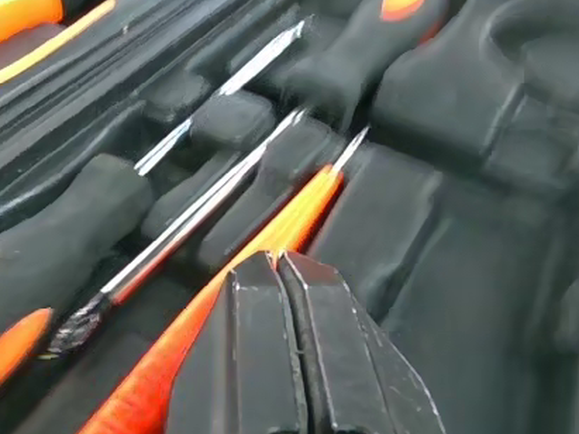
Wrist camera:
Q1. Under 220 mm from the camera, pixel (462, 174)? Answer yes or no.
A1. Yes

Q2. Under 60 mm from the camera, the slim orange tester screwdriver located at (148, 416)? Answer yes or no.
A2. No

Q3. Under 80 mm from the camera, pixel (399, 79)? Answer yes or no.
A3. No

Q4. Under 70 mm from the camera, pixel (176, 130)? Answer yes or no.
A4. No

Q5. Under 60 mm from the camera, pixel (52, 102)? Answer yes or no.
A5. No

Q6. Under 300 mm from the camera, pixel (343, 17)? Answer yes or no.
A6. Yes

